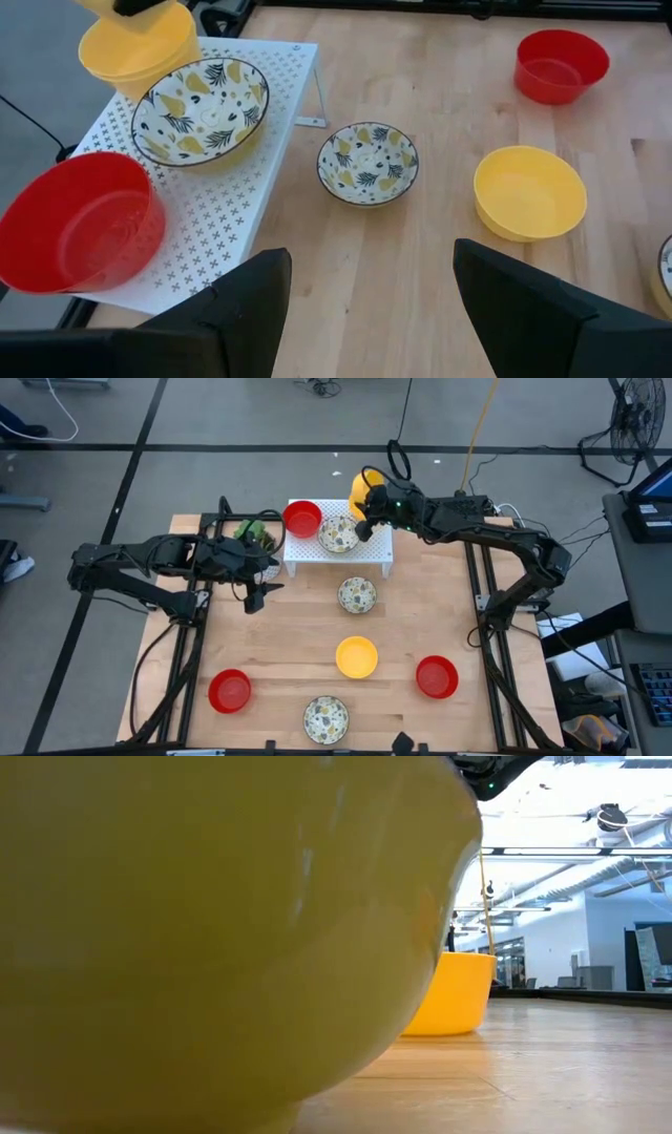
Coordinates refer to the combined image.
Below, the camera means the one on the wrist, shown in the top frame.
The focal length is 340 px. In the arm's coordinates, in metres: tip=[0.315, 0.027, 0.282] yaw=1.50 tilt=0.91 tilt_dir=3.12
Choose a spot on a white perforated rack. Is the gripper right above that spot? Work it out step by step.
White perforated rack: pixel (226, 227)
Spot straight below the gripper: (367, 355)
Gap right in the image ~ -0.115 m
Gap up in the image ~ 0.085 m
Image right, in the arm's axes = (cos(yaw), sin(yaw)) = (cos(1.50), sin(1.50)) = (0.071, 0.997)
Image up, in the arm's axes = (-sin(yaw), cos(yaw)) = (-0.997, 0.071)
Move = gap right * image right + gap up * image up = -0.115 * (0.071, 0.997) + 0.085 * (-0.997, 0.071) = (-0.093, -0.109) m
Target = tip + move = (0.315, 0.027) + (-0.093, -0.109) = (0.222, -0.082) m
Length of the move = sqrt((-0.093)**2 + (-0.109)**2) = 0.143 m
Lined up (within 0.02 m)? 0.143 >= 0.02, so no
